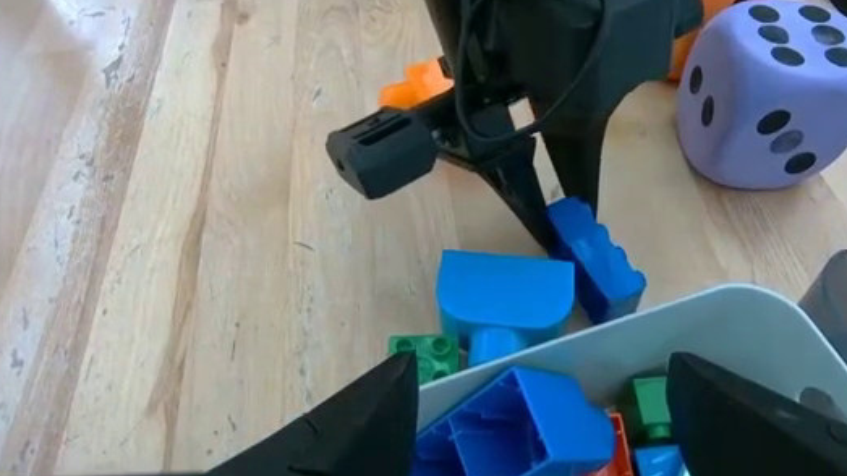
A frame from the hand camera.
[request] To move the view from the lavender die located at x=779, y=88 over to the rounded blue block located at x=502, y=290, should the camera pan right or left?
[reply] Left
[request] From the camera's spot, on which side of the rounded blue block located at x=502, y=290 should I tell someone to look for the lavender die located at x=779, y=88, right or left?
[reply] Right
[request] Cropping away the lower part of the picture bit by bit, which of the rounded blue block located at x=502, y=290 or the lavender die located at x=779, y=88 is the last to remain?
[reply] The lavender die
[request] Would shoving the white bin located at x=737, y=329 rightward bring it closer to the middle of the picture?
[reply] No
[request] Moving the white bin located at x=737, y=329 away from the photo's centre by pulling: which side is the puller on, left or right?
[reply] Right
